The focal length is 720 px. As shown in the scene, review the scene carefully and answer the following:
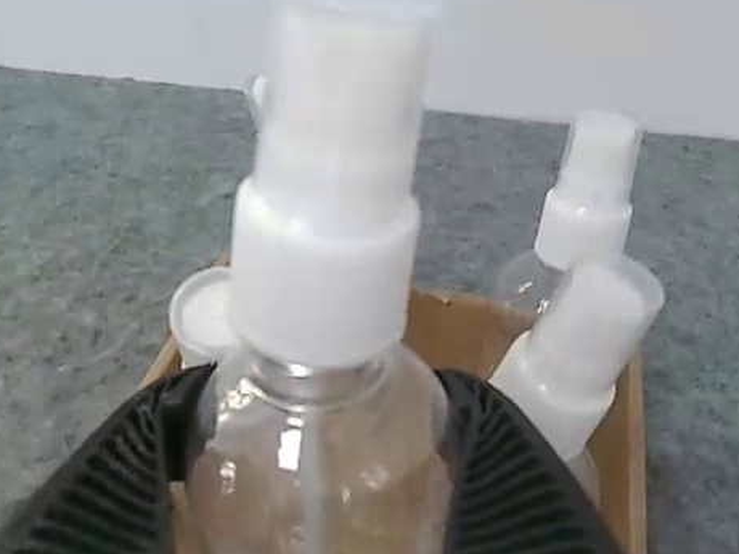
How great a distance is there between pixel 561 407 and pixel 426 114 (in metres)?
0.376

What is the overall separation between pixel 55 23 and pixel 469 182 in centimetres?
30.4

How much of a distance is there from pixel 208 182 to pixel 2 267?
11.8cm

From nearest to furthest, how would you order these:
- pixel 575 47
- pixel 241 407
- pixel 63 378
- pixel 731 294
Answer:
pixel 241 407 → pixel 63 378 → pixel 731 294 → pixel 575 47

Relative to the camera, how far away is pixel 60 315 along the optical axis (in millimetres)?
330

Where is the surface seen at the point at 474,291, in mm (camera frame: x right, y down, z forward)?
(52, 7, 363)

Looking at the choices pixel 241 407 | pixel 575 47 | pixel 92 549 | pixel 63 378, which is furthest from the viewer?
pixel 575 47

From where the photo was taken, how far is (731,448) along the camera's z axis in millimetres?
298

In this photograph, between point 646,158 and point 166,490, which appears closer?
point 166,490

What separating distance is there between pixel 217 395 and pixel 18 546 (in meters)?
0.033

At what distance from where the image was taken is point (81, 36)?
0.489 meters

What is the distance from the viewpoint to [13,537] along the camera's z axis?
83mm

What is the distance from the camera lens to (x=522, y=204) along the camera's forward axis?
1.385 ft

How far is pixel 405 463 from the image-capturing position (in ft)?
0.346

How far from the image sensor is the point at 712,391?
0.322 meters

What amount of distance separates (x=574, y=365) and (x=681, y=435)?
0.189 meters

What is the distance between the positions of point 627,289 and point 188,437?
0.270ft

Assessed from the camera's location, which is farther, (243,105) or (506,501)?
(243,105)

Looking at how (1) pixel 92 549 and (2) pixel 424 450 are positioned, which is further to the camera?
(2) pixel 424 450

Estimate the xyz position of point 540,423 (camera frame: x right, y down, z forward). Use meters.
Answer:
(0.034, 0.029, 0.148)

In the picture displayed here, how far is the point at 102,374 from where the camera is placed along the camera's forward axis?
1.000ft

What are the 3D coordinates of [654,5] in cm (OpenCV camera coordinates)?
(17.1, -16.3, 43.2)

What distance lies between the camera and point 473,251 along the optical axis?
387 millimetres
